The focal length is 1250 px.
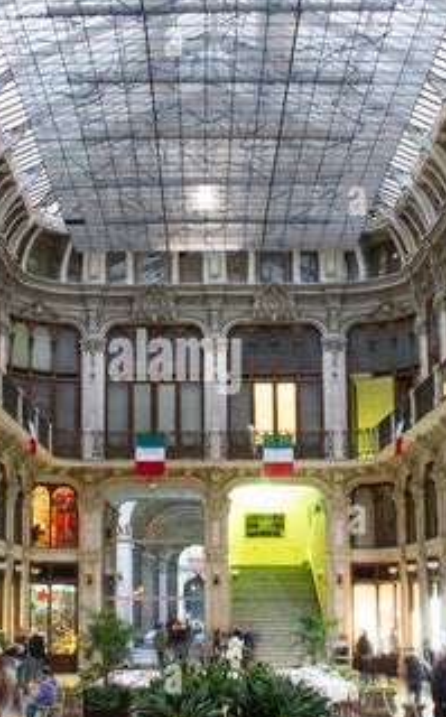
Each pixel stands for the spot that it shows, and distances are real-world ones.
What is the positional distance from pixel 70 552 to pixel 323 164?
13.2 meters

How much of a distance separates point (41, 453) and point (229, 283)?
26.5 feet

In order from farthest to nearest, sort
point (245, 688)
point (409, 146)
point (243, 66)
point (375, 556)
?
point (375, 556)
point (409, 146)
point (243, 66)
point (245, 688)

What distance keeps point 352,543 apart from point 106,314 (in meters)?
9.68

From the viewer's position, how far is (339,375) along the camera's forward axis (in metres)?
36.2

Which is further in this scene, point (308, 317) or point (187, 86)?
point (308, 317)

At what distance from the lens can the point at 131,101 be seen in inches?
1022

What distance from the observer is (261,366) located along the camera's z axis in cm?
3676

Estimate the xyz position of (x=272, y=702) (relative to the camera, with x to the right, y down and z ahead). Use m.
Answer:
(0.64, 4.44, 15.95)

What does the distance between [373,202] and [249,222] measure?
3162 millimetres

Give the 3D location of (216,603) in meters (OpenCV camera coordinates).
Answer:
(-0.19, 6.93, 34.97)

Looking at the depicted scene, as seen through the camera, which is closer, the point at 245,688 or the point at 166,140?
the point at 245,688

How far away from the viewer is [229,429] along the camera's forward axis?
3616 cm

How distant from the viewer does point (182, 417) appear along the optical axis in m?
36.3

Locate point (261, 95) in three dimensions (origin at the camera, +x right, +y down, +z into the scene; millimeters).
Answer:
(763, -5331, 25698)

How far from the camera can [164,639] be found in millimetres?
33693

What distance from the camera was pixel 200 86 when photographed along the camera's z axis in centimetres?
2530

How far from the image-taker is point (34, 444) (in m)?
31.2

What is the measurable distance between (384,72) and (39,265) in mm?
14355

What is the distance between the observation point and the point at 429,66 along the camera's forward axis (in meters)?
24.8

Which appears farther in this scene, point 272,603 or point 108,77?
point 272,603

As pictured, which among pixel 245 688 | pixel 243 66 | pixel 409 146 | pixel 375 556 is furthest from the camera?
pixel 375 556

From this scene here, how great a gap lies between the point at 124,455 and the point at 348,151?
11.6 meters
